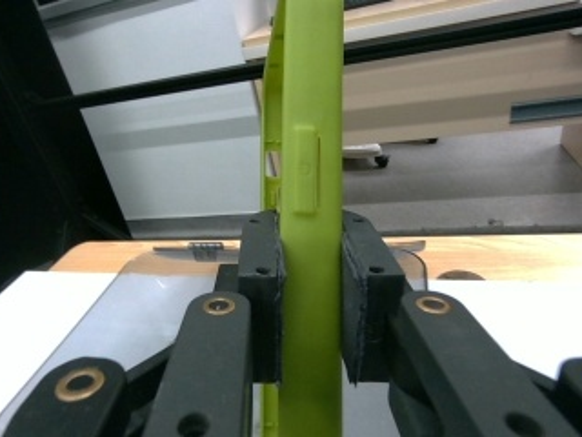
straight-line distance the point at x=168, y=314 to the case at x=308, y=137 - 0.31 m.
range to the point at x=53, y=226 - 1.49 m.
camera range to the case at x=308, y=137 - 0.09 m.
